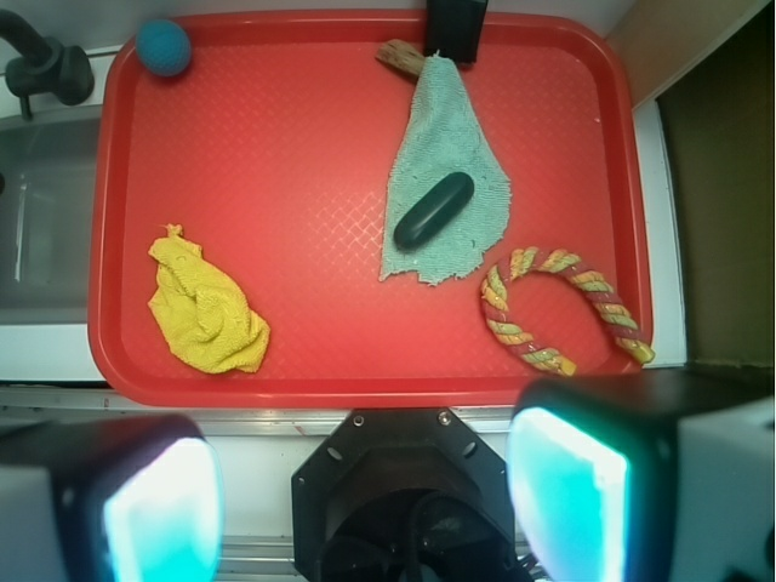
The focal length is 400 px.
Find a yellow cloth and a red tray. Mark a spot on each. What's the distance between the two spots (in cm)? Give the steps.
Yellow cloth: at (204, 309), depth: about 25.4 cm
Red tray: at (304, 135), depth: about 30.3 cm
Difference across the image: about 14.4 cm
Depth difference = 30.3 - 25.4 = 4.9 cm
Distance = sqrt(difference across the image^2 + depth difference^2) = sqrt(14.4^2 + 4.9^2) = 15.2 cm
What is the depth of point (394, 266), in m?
0.292
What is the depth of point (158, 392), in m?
0.269
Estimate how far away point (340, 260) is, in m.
0.295
